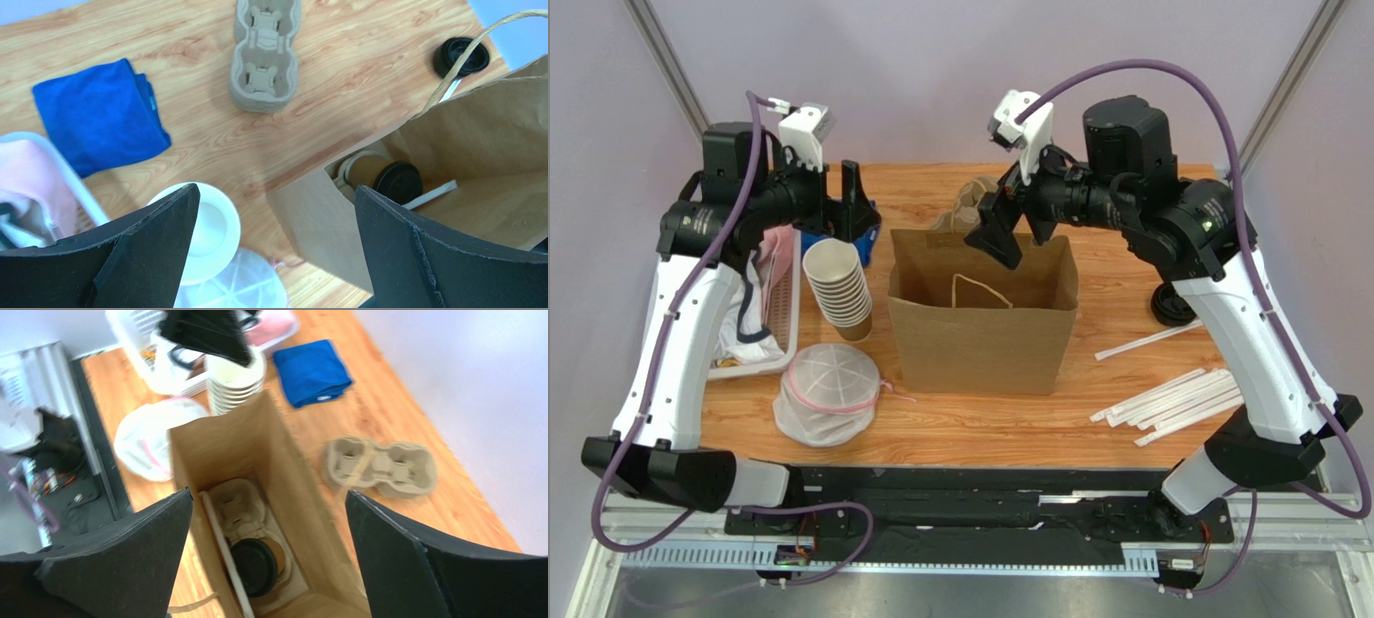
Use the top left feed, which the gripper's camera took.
What is the lateral distance, with direction, from the gripper tips to the blue cloth at (100,121) (inches)? Roughly is fine. Answer in JSON. Positive means right. -> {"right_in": -11}
Which side would I find the spare cup carrier at (265,54) on relative to my fingers, left or right? Answer in JSON. -> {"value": "left"}
How far away along the pointing direction is the spare cup carrier at (265,54) from the gripper fingertips (inches)? Roughly is fine. Answer in JSON. -> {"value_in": 13}
how far forward along the tool axis is the blue cloth at (100,121) relative to the finger tips
Give it in inches. Roughly is fine. Answer in JSON. -> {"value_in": 9}
